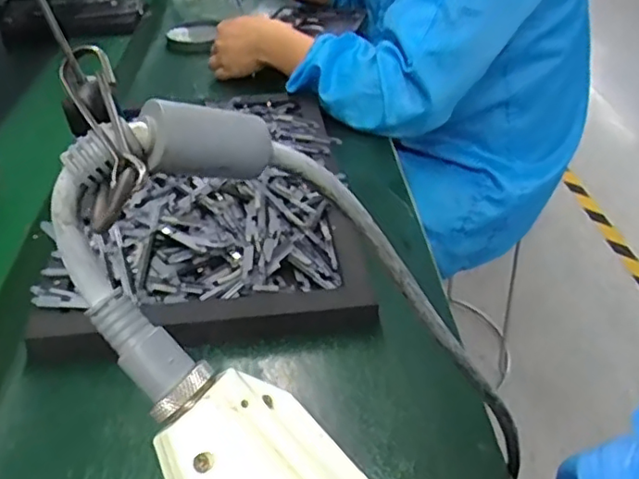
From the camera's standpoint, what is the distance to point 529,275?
153.2 centimetres

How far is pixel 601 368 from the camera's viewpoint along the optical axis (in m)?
1.39

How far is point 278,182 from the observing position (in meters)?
0.58

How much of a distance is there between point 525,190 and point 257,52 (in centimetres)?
43.4

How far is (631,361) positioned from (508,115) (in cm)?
83.9

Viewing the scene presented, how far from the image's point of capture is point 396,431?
407mm

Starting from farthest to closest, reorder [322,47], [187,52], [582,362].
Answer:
[582,362] > [187,52] > [322,47]

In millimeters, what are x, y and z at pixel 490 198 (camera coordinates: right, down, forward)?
(246, -59, 866)

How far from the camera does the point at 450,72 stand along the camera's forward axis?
0.72 m

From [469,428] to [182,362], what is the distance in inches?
11.34

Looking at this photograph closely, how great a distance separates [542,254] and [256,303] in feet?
4.26

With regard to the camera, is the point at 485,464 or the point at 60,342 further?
the point at 60,342

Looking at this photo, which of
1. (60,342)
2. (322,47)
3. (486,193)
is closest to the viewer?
(60,342)

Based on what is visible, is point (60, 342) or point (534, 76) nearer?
point (60, 342)

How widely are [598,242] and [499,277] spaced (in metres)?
0.38

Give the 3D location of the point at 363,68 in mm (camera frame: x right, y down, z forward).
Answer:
(53, -208, 729)

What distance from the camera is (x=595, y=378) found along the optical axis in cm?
138.0

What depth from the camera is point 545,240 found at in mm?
1653

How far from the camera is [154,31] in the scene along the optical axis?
1047mm

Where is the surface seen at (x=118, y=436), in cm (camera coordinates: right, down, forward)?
(-13.8, 13.5, 41.4)

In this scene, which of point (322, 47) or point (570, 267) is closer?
point (322, 47)

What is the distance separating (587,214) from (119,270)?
1588 millimetres

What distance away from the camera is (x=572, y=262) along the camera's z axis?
1617 mm
